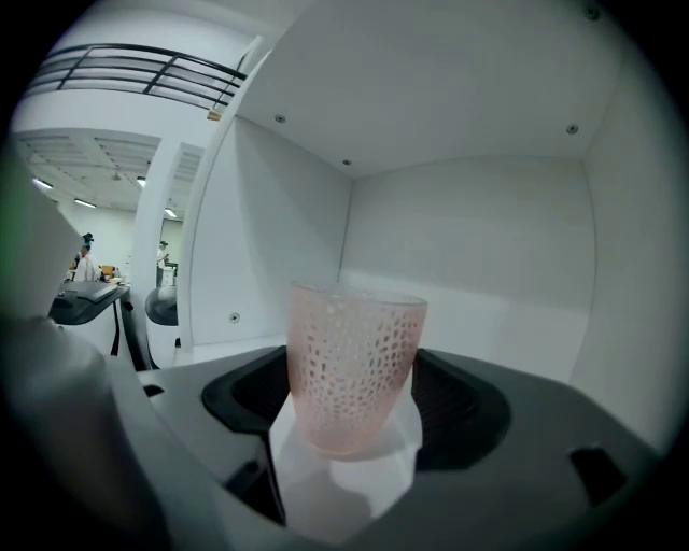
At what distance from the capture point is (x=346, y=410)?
66mm

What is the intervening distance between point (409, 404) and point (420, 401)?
0.651ft

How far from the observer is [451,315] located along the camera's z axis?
0.182m

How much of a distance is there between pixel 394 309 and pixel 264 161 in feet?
0.790

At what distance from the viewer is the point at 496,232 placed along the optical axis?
0.148 metres

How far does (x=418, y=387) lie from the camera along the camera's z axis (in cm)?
7.5

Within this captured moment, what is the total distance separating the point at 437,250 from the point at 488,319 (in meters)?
0.106

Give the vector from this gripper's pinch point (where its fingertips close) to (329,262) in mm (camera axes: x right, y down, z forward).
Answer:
(-25, -73, 188)

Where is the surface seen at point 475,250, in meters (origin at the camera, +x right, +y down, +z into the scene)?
(0.153, -0.028, 0.166)

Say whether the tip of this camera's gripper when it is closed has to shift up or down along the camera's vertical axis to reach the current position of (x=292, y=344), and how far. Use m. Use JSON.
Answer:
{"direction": "up", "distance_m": 0.018}

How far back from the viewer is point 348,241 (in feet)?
1.004

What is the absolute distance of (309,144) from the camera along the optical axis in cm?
20.4

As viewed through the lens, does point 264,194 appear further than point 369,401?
Yes

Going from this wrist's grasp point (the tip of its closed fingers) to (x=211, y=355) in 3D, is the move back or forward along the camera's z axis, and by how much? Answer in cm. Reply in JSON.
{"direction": "forward", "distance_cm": 3.9}

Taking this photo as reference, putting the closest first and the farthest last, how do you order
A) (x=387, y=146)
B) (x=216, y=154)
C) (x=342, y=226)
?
(x=216, y=154)
(x=387, y=146)
(x=342, y=226)

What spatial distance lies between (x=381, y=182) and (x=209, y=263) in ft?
0.933

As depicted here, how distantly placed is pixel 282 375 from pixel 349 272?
237 mm

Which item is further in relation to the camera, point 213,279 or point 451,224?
point 451,224

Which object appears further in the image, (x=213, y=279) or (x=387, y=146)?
(x=387, y=146)

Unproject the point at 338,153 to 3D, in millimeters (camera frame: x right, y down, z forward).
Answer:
(-14, -188, 222)

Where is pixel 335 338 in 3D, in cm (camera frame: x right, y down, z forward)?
(-0.5, 2.6, 6.1)

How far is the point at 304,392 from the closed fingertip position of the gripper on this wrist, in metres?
0.040

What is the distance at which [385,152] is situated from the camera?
203 millimetres

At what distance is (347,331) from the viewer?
0.199 feet

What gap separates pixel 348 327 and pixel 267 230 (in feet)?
0.650

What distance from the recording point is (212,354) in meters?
0.148

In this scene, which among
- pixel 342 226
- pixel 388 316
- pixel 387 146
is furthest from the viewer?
pixel 342 226
